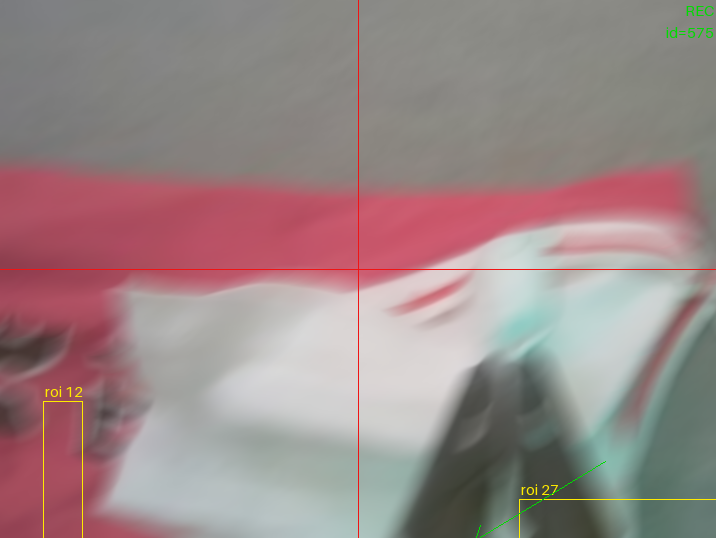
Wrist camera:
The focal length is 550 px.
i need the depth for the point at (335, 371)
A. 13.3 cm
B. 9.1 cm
A
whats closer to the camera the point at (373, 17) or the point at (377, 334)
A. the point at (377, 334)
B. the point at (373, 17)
A
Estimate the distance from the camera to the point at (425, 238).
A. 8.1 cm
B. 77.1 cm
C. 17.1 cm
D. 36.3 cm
C
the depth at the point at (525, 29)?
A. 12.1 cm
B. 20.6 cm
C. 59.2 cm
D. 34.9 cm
B
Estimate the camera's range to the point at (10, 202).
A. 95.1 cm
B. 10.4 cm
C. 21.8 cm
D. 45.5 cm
C
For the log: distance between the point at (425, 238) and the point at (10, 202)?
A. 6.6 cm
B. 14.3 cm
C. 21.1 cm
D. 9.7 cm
B
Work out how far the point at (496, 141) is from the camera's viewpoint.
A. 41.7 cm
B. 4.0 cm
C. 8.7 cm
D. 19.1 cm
D
